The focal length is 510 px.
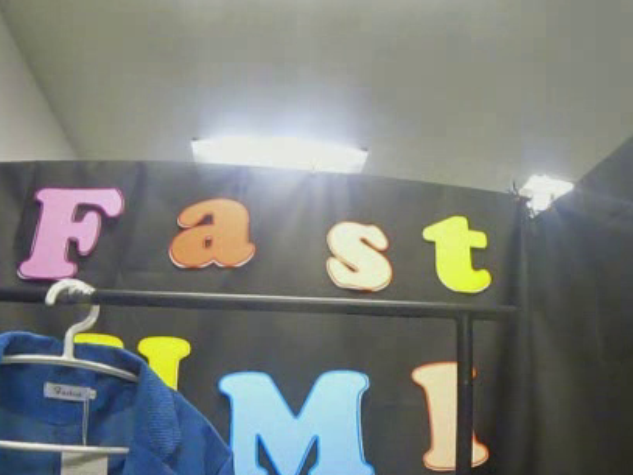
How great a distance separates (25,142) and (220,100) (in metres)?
1.187

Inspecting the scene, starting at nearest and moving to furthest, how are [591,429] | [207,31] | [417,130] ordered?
[591,429] < [207,31] < [417,130]

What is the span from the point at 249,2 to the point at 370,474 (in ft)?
7.459

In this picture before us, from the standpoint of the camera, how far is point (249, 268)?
1.237m

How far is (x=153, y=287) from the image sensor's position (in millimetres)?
1171

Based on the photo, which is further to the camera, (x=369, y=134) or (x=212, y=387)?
(x=369, y=134)

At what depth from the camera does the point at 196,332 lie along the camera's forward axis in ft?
3.699

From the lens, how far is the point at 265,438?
992 millimetres

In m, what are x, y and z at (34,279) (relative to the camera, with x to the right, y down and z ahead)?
(-0.718, 0.089, 1.129)

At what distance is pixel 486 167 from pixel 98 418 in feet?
10.672

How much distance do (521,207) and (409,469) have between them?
0.981 meters

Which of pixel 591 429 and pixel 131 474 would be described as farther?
pixel 591 429

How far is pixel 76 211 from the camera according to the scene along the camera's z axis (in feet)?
4.112

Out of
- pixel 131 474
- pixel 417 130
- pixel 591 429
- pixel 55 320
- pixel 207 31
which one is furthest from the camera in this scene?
pixel 417 130

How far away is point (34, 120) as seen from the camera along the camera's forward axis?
262.4 cm

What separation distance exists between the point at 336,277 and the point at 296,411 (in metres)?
0.398

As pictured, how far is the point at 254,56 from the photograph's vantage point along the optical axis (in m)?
2.508

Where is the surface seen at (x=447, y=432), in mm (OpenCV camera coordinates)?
(304, 497, 1034)

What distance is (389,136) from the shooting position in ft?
10.118

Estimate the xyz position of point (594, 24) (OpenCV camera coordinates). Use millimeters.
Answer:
(1345, -1302, 2017)

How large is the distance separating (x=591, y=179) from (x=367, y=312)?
0.956 meters

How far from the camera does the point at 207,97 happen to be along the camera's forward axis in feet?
9.146

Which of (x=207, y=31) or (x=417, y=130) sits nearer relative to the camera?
(x=207, y=31)
